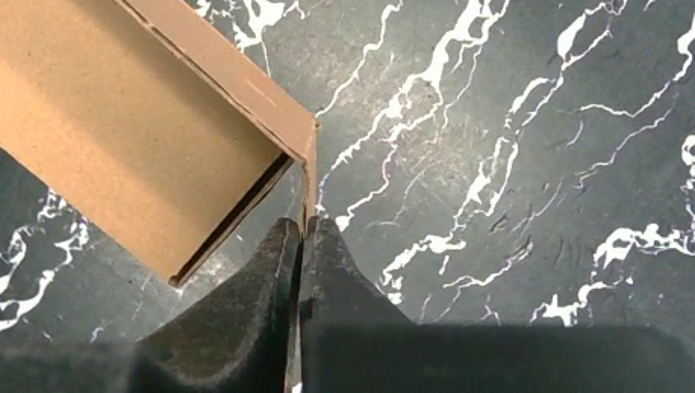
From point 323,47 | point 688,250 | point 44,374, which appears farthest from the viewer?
point 688,250

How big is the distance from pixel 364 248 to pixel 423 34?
0.409ft

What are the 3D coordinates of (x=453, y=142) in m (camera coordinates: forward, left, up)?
(0.371, -0.059, 0.031)

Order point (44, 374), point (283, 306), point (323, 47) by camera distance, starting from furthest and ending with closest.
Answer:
point (323, 47)
point (283, 306)
point (44, 374)

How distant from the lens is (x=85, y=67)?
168 mm

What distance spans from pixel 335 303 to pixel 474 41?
11.78 inches

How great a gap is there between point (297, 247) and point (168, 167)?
6.5 cm

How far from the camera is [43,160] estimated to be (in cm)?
17.2

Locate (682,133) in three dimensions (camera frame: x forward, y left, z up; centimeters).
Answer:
(38.5, -19.6, 3.7)

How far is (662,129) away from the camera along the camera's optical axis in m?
0.384

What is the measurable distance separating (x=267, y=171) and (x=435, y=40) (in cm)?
21.6

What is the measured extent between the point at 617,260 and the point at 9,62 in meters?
0.340

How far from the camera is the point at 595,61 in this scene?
37.4 centimetres

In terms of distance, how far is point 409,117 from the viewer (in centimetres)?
36.6

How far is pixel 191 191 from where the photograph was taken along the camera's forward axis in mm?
176

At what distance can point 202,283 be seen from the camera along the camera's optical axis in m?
0.365

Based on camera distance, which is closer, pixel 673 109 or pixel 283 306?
pixel 283 306

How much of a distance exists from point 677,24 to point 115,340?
36.7 centimetres

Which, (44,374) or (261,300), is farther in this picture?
(261,300)

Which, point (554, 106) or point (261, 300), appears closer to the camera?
point (261, 300)

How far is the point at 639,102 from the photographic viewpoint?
0.380 metres

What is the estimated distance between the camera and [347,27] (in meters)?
0.356

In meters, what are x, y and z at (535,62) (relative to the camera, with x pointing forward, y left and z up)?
(0.370, -0.106, 0.076)
